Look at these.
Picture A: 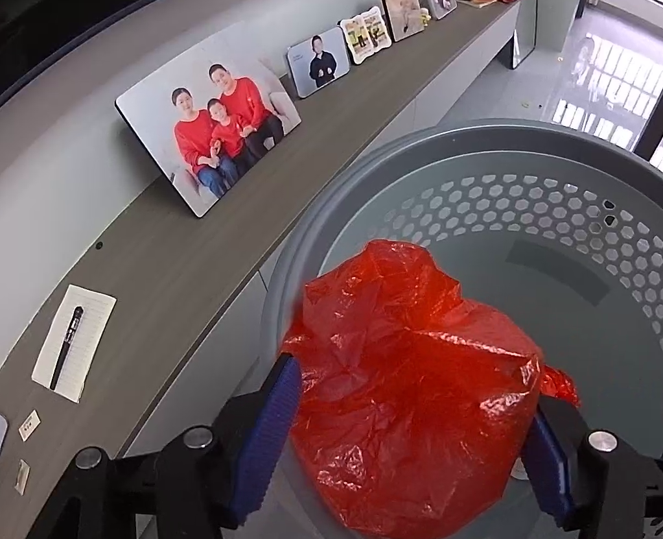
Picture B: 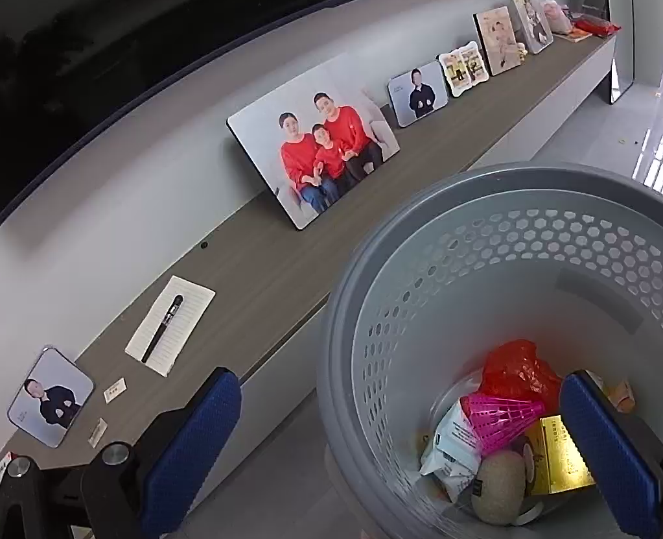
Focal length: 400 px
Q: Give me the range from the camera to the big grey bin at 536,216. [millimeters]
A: 265 mm
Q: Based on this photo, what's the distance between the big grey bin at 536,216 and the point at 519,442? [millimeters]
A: 203 mm
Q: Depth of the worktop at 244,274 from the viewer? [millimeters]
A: 703 mm
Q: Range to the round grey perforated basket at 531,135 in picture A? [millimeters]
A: 209 mm
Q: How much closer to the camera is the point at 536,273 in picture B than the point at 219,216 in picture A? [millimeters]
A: 333 mm
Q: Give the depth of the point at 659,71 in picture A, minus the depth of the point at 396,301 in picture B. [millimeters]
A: 1440 mm
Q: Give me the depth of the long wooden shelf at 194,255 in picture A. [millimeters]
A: 599 mm
